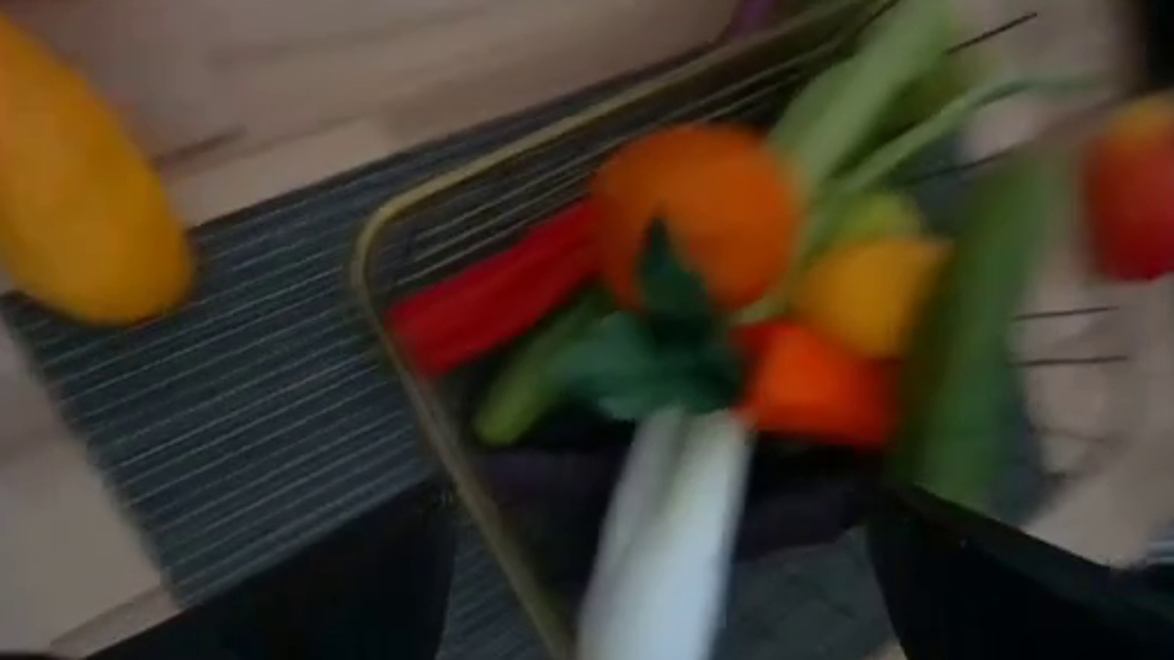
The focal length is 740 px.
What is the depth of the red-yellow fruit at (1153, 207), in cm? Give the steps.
Physical size ≈ 11.3 cm
Edge pixels: (1146, 100), (1158, 275)
Size in pixels = √((1158 − 1146)² + (275 − 100)²) = 175 px
Depth = focal length × physical size / size in pixels = 740 × 11.3 / 175 = 47.8 cm
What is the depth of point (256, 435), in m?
0.293
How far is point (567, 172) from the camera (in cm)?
34.3
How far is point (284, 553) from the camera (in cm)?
30.1
